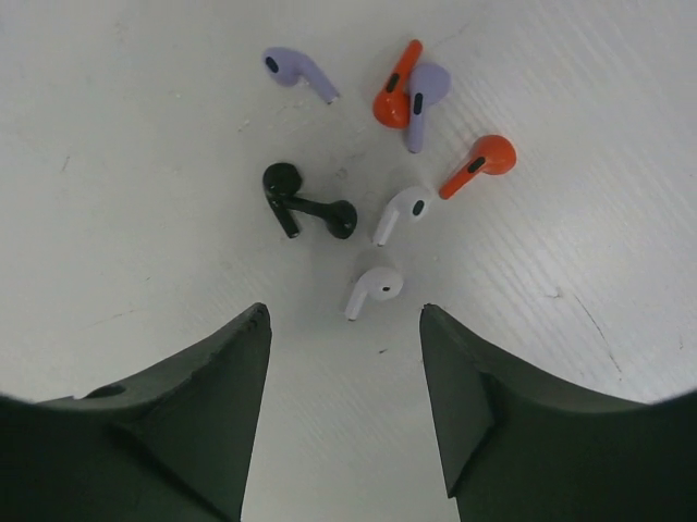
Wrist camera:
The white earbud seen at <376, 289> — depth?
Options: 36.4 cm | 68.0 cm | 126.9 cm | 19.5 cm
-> 19.5 cm
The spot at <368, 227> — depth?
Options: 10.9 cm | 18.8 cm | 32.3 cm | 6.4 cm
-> 18.8 cm
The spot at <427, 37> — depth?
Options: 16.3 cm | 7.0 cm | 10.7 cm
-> 16.3 cm
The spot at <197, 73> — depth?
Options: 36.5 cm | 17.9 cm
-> 17.9 cm
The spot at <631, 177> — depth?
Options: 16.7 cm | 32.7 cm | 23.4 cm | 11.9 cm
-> 16.7 cm
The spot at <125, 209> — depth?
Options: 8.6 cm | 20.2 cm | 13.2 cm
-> 20.2 cm
